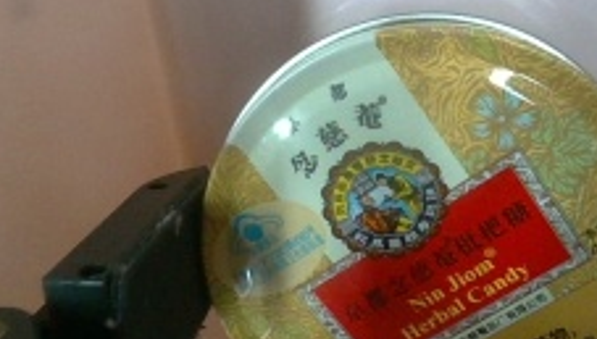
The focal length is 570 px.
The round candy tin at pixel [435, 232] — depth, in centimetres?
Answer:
8.0 centimetres
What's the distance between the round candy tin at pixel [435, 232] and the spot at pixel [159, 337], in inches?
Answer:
1.6 inches
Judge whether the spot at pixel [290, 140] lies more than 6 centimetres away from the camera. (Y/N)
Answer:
Y
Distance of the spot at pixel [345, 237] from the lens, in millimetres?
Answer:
82 millimetres
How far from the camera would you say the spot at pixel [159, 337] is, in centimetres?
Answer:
7.8 centimetres
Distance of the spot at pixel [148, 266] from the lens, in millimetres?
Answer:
75 millimetres
